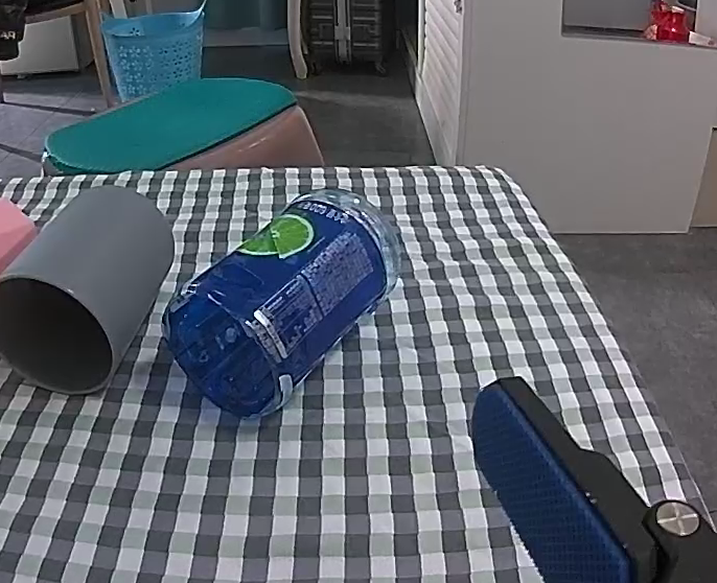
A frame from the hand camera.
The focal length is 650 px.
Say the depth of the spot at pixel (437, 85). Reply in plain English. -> The estimated depth of the spot at pixel (437, 85) from the camera is 1611 millimeters.
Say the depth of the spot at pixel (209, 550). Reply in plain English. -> The estimated depth of the spot at pixel (209, 550) from the camera is 235 millimeters.
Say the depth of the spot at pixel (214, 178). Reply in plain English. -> The estimated depth of the spot at pixel (214, 178) from the camera is 483 millimeters.
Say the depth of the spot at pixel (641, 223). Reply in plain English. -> The estimated depth of the spot at pixel (641, 223) from the camera is 1439 millimeters.
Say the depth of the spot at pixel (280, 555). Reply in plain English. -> The estimated depth of the spot at pixel (280, 555) from the camera is 237 millimeters.
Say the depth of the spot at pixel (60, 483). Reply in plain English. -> The estimated depth of the spot at pixel (60, 483) from the camera is 251 millimeters.
